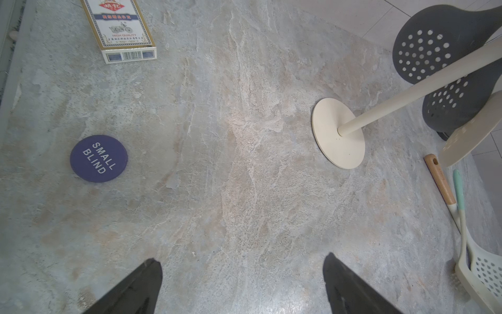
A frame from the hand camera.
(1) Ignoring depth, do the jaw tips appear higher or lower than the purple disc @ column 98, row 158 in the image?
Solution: lower
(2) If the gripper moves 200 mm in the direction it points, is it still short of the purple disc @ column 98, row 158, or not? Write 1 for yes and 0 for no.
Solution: 0
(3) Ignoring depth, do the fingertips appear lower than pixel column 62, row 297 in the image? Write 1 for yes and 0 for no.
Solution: 0
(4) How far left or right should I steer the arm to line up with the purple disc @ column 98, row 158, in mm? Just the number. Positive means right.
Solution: -148
